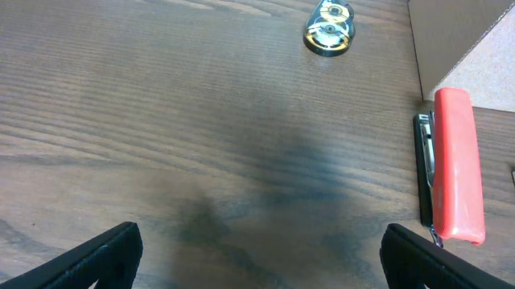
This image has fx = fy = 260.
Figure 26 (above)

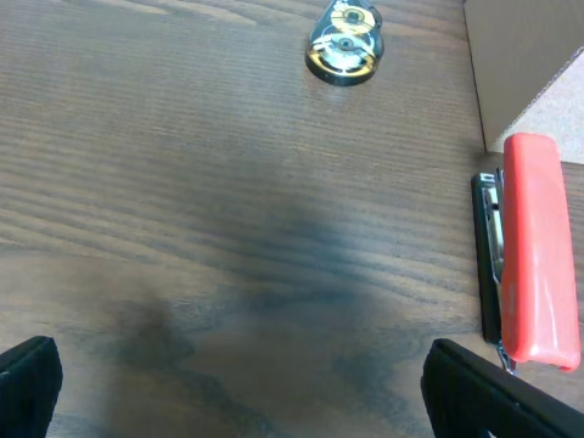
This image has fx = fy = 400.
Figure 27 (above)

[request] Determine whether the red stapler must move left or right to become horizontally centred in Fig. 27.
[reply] Left
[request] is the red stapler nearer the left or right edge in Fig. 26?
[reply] Right
